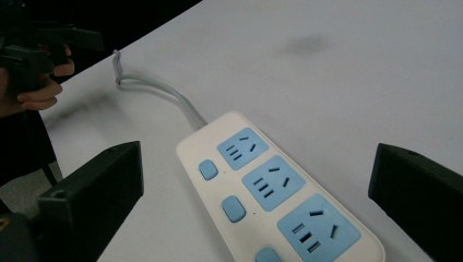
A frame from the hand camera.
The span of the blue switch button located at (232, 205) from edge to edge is 0.01 meters.
